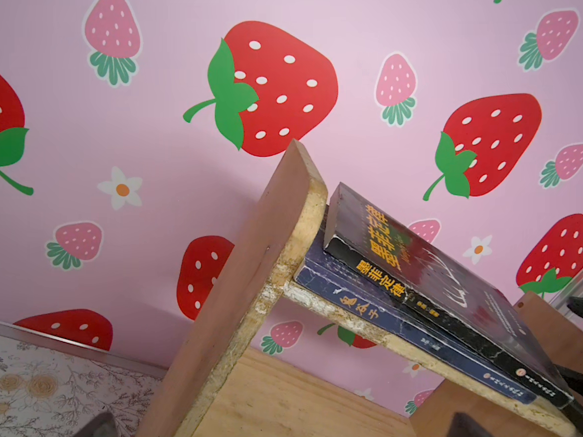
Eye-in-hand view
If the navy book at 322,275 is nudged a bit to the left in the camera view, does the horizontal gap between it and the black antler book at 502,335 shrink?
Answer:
no
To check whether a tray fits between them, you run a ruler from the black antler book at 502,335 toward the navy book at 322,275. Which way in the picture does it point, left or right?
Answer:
left
